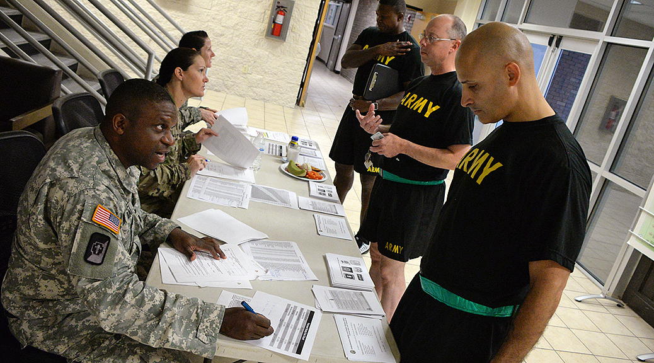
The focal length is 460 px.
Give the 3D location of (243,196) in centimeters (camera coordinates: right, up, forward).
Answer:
(-41, -7, 227)

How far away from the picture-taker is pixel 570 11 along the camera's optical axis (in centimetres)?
555

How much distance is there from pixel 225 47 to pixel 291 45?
3.62 feet

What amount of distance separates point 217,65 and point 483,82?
7061mm

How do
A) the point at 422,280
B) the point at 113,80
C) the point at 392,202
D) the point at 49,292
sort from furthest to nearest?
1. the point at 113,80
2. the point at 392,202
3. the point at 422,280
4. the point at 49,292

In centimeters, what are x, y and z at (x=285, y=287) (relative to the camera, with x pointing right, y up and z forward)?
(-15, -37, 161)

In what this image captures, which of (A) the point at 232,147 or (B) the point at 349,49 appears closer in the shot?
(A) the point at 232,147

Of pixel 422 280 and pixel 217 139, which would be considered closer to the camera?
pixel 422 280

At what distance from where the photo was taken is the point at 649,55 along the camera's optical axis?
158 inches

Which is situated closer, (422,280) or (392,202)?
(422,280)

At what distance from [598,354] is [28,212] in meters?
3.54

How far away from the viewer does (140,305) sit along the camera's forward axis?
4.26 feet

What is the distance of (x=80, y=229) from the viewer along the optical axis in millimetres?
1209

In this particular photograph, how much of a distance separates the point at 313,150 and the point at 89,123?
4.94 feet

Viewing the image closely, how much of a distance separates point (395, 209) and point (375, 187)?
0.22 meters

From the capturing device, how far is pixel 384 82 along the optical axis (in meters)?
3.32

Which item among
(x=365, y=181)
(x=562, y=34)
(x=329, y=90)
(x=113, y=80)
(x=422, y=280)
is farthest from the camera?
(x=329, y=90)

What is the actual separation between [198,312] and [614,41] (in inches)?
190

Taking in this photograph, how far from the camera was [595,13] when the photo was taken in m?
5.03

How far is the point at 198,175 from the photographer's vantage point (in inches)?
94.0

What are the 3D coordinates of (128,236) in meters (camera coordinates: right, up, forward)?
(-0.64, -0.18, 1.48)

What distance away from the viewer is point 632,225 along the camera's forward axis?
394cm

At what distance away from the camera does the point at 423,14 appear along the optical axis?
28.8 feet
